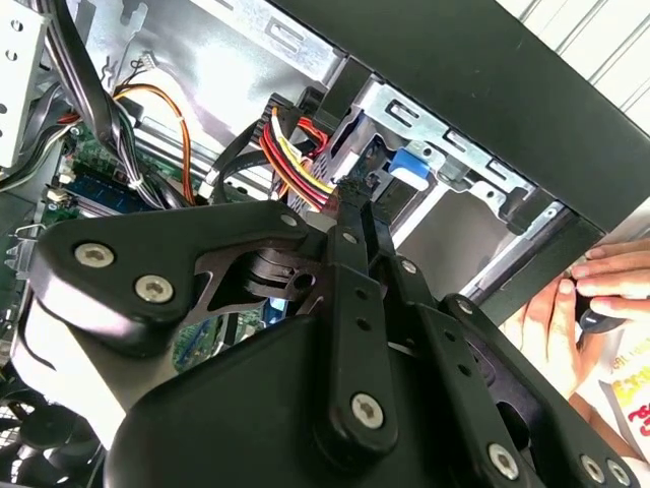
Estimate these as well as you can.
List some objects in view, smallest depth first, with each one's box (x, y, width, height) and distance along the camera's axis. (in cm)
blue plastic latch: [389, 148, 41, 43]; 16.0 cm
multicolored power cable: [260, 109, 73, 101]; 16.5 cm
orange wire: [114, 83, 82, 122]; 27.7 cm
black cable bundle: [0, 125, 62, 67]; 29.8 cm
black computer fan: [0, 380, 101, 108]; 32.4 cm

